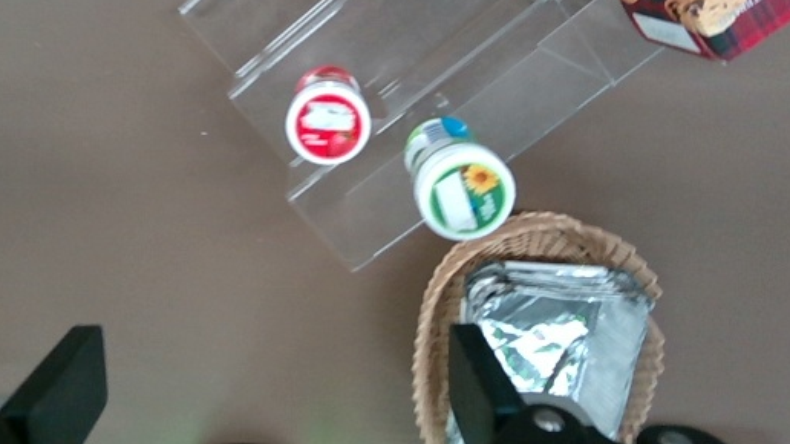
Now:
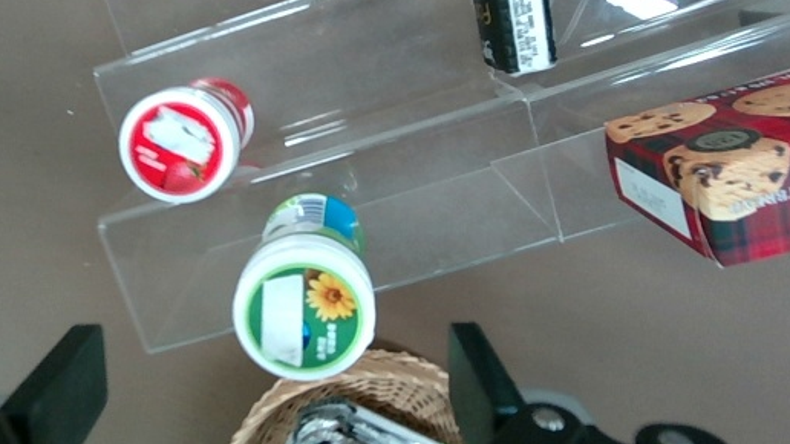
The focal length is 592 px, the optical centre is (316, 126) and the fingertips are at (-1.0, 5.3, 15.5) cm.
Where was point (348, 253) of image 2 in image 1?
[478, 147]
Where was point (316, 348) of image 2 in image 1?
[481, 214]
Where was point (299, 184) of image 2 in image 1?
[409, 118]
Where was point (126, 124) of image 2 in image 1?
[288, 124]
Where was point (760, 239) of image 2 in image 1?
[745, 36]
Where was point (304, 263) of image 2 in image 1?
[456, 164]
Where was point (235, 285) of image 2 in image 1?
[415, 197]
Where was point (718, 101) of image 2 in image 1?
out of view
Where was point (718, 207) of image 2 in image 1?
[710, 26]
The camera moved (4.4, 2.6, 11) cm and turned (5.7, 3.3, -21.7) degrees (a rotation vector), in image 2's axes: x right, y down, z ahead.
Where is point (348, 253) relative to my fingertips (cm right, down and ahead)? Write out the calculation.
Match in image 1: (478, 147)
Lens distortion: small
With the camera's turn undone = (478, 147) rotated by (-5.7, -3.3, 21.7) degrees = (414, 257)
Parallax in x = 414 - 348 = 66 px
Pixels from centre = 414 - 316 = 98 px
Depth = (focal length · move right - pixels from centre · move ahead) / parallax = (592 · 4.4 - 98 · 11) / 66 = (2604.8 - 1078) / 66 = 1526.8 / 66 = 23.1 cm
Right of the camera = (x - centre x) · depth / focal length = (348 - 316) · 23.1 / 592 = 1.2 cm
Down from the camera = (y - centre y) · depth / focal length = (253 - 126) · 23.1 / 592 = 5.0 cm
From the fingertips = (right, down, depth) - fingertips = (1.2, 5.0, 23.1) - (-1.0, 5.3, 15.5) = (2.2, -0.3, 7.6) cm
Between the fingers? no
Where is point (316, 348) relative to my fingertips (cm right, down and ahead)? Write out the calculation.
Match in image 1: (481, 214)
Lens distortion: small
With the camera's turn undone = (481, 214) rotated by (-5.7, -3.3, 21.7) degrees = (394, 322)
Parallax in x = 394 - 316 = 78 px
Pixels from centre = 394 - 316 = 78 px
Depth = (focal length · move right - pixels from centre · move ahead) / parallax = (592 · 4.4 - 78 · 11) / 78 = (2604.8 - 858) / 78 = 1746.8 / 78 = 22.4 cm
Right of the camera = (x - centre x) · depth / focal length = (316 - 316) · 22.4 / 592 = 0.0 cm
Down from the camera = (y - centre y) · depth / focal length = (348 - 126) · 22.4 / 592 = 8.4 cm
From the fingertips = (right, down, depth) - fingertips = (0.0, 8.4, 22.4) - (-1.0, 5.3, 15.5) = (1.0, 3.1, 6.9) cm
Between the fingers? no
